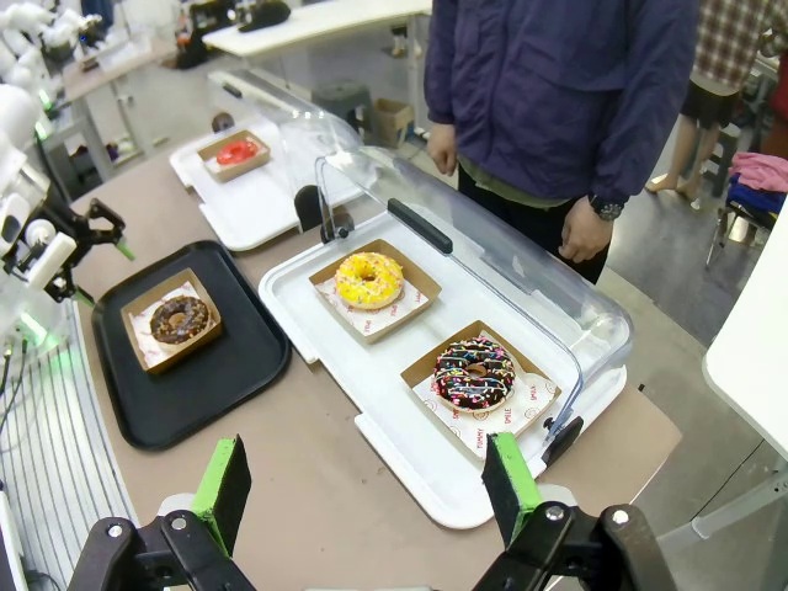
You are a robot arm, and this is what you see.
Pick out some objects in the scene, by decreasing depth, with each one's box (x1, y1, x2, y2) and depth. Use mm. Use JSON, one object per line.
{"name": "cardboard box", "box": [374, 98, 415, 148], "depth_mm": 2562}
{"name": "gray stool", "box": [312, 80, 378, 143], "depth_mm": 2445}
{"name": "gray stool", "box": [703, 124, 741, 197], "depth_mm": 1723}
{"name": "pink cloth", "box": [731, 153, 788, 192], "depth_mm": 1345}
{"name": "cardboard box", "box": [197, 129, 271, 182], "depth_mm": 919}
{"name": "red donut", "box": [217, 139, 260, 165], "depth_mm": 872}
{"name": "white tray", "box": [170, 118, 361, 251], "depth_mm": 778}
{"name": "cardboard box", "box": [121, 268, 223, 374], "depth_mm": 628}
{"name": "yellow donut", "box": [335, 252, 404, 310], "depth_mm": 619}
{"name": "clear plastic cover", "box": [233, 70, 362, 195], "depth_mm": 619}
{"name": "cardboard box", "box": [309, 239, 442, 344], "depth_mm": 613}
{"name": "black wristwatch", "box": [589, 193, 624, 222], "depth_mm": 606}
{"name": "chocolate sprinkle donut", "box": [150, 296, 211, 345], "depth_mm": 586}
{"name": "black tray", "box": [91, 240, 291, 451], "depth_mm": 523}
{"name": "chocolate sprinkle donut", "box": [435, 336, 515, 410], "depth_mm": 493}
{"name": "cardboard box", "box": [401, 321, 560, 460], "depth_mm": 492}
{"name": "white tray", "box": [260, 213, 627, 529], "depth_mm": 452}
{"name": "clear plastic cover", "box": [316, 147, 633, 435], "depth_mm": 377}

